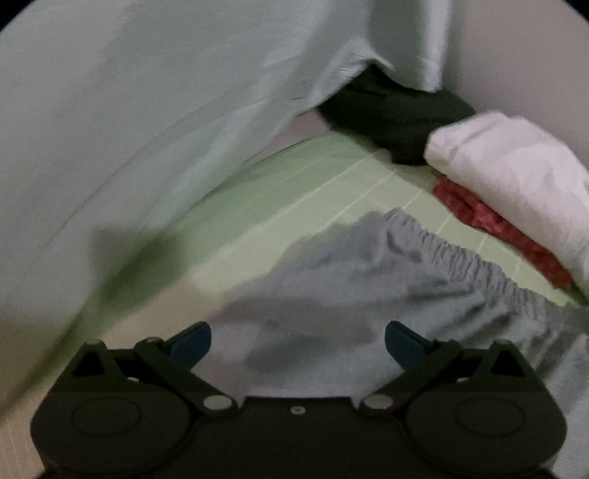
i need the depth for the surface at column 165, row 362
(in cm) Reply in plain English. From the lens, the surface at column 165, row 362 is about 7.1 centimeters away.
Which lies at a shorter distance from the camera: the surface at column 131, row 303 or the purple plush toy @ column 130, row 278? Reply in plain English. I can't find the purple plush toy in this picture.
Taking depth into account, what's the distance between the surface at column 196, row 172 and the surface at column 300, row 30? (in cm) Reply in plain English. Measured point to point, the surface at column 196, row 172 and the surface at column 300, row 30 are 17.7 centimeters apart.
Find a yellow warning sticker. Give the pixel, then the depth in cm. I'd need a view that shows the yellow warning sticker, and this one doesn't.
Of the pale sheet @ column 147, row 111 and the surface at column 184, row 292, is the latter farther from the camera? Yes.
